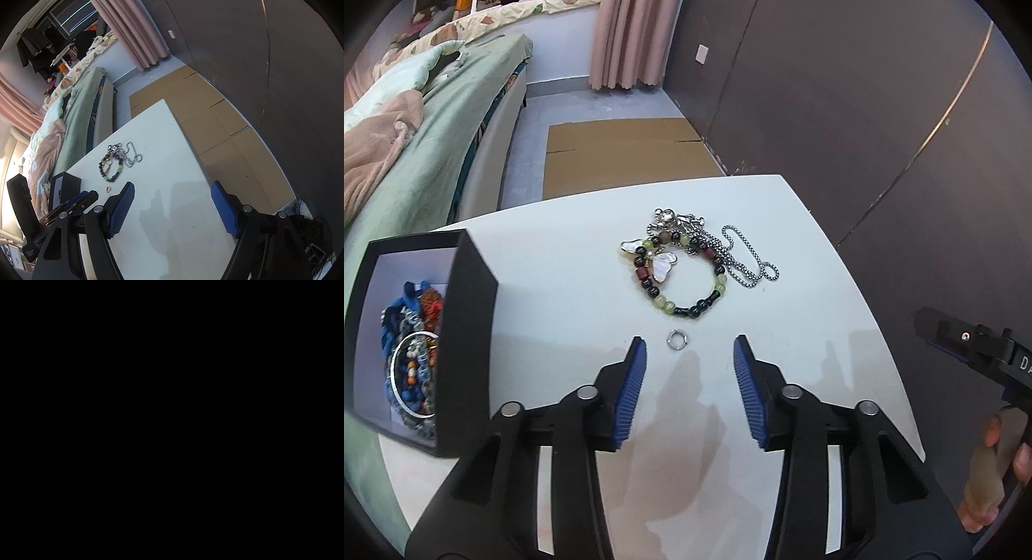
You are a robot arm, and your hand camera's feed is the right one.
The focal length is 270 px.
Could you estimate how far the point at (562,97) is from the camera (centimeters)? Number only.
114
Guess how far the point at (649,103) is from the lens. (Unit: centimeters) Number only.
123
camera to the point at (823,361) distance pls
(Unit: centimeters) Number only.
18
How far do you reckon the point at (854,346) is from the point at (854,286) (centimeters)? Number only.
6
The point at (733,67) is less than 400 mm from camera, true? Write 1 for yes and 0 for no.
0
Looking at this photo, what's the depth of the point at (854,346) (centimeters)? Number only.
19
